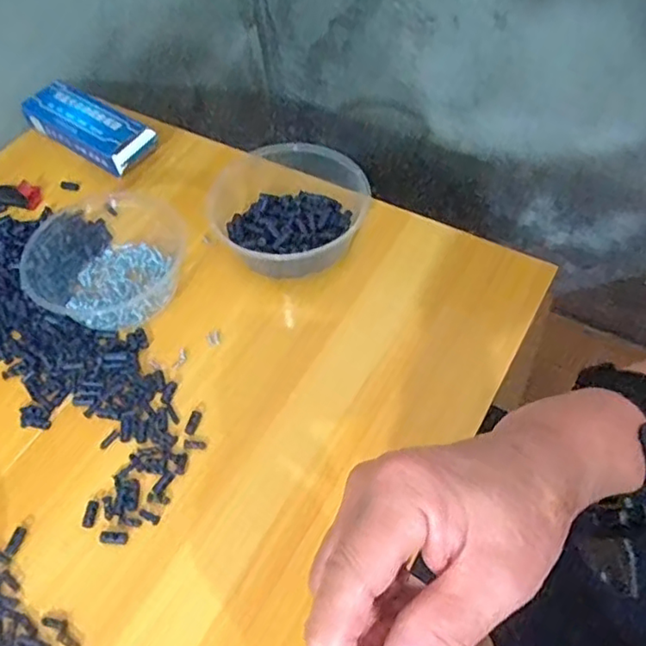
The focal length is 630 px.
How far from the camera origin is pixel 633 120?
2.579 feet

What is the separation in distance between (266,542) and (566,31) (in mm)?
669

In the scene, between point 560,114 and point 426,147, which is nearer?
point 560,114

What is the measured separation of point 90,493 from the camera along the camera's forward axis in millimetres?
462

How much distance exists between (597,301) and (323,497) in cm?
80.6

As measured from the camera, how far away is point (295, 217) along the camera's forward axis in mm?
574

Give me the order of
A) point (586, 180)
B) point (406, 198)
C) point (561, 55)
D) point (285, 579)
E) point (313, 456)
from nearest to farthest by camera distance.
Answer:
point (285, 579), point (313, 456), point (561, 55), point (586, 180), point (406, 198)

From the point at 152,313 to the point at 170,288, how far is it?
0.094 feet

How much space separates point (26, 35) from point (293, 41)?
1.283 feet

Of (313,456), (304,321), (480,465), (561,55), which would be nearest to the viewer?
(480,465)

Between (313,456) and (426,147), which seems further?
(426,147)

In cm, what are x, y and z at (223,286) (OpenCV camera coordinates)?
(-8.9, -3.3, 56.2)

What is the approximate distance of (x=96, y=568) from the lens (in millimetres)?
432

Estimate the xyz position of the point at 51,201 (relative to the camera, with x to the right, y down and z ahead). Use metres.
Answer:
(-0.274, -0.122, 0.635)

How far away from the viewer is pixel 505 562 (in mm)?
233

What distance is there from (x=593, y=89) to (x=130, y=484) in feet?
2.320

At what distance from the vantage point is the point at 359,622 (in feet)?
0.720

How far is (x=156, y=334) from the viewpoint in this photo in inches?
21.17

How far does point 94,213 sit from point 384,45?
50.6cm

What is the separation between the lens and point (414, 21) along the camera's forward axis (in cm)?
84.9

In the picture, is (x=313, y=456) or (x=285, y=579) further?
(x=313, y=456)

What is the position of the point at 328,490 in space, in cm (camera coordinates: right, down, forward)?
(0.4, 12.1, 45.6)

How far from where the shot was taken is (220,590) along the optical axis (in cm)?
42.4
